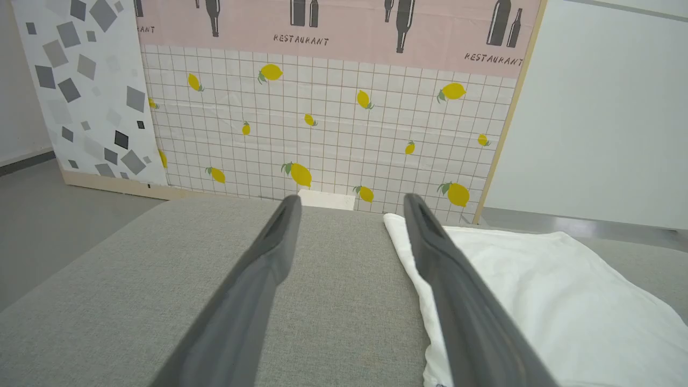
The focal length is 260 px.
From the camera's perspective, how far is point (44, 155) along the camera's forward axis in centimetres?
139.2

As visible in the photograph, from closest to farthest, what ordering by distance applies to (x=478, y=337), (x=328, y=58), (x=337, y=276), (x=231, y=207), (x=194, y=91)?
(x=478, y=337)
(x=337, y=276)
(x=231, y=207)
(x=328, y=58)
(x=194, y=91)

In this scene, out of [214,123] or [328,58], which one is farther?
[214,123]

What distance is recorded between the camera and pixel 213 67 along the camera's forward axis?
0.889 meters

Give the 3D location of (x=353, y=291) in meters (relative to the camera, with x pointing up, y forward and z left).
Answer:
(-0.128, 0.316, -0.013)

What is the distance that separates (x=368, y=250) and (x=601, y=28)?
3.783 feet

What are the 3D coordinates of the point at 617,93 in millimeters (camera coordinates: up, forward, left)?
(334, 926, -1015)

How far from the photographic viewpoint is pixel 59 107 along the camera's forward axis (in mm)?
1003

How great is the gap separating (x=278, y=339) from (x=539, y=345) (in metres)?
0.265

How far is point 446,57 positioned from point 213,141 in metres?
0.868

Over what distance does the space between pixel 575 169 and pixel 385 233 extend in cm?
109.0

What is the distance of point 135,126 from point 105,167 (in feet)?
0.999

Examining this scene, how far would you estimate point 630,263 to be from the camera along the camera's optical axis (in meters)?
0.409

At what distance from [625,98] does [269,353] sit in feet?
4.581

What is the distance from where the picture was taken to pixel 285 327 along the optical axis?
0.884ft

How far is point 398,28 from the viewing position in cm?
78.3

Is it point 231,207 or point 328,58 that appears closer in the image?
point 231,207

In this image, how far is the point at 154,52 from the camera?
0.884 m

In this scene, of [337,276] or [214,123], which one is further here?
[214,123]

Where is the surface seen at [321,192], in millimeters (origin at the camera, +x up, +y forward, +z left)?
(-30, 1046, 84)

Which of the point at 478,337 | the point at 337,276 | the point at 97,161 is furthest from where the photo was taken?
the point at 97,161

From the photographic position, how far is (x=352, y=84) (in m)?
0.862

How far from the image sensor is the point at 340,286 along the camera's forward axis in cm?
32.1
